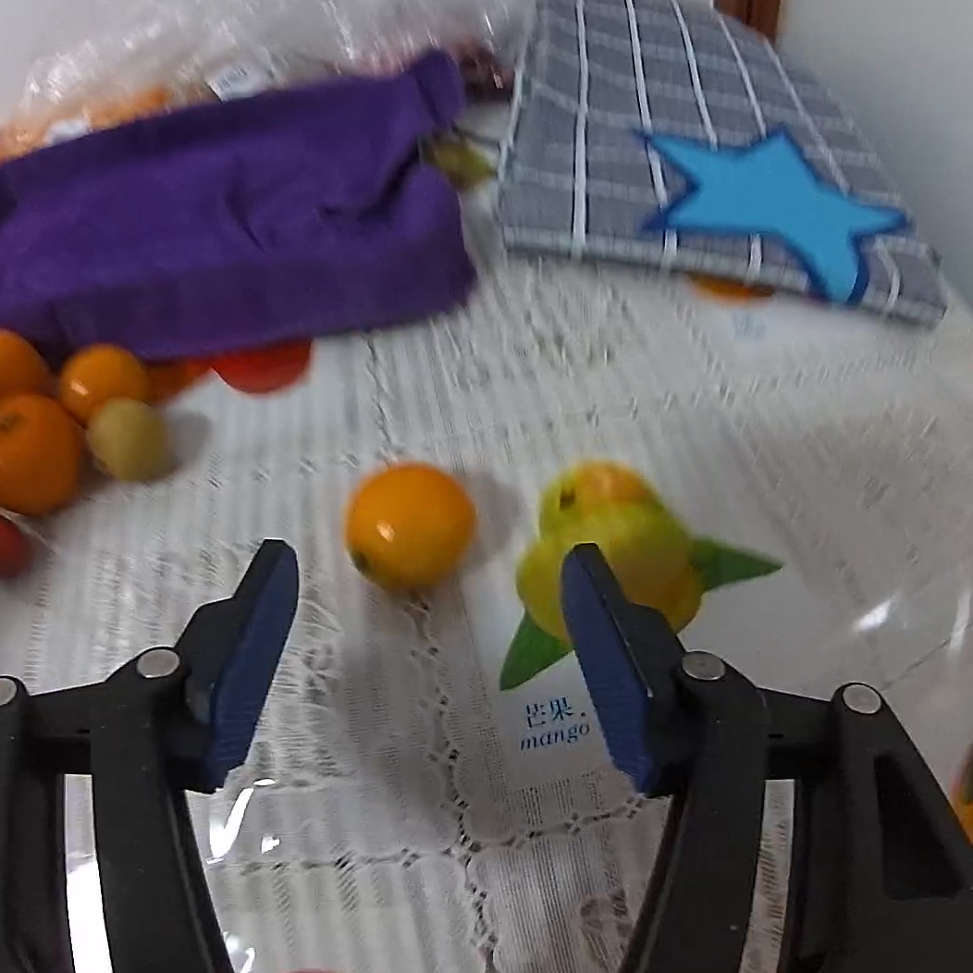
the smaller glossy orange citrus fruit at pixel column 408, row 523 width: 3.2 centimetres
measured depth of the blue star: 24.0 centimetres
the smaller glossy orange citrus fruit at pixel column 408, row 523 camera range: 13.8 centimetres
